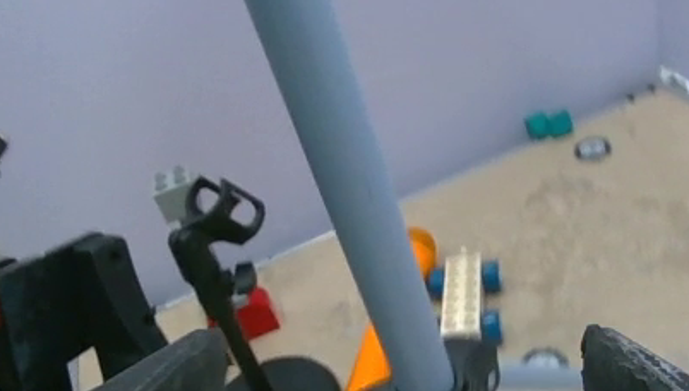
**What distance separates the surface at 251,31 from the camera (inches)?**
29.5 inches

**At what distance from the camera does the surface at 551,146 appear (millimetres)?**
819 millimetres

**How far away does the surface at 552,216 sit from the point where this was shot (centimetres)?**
70.9 centimetres

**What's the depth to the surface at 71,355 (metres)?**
0.323 metres

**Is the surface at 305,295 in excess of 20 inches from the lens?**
Yes

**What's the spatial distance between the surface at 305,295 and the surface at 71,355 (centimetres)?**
41.5 centimetres

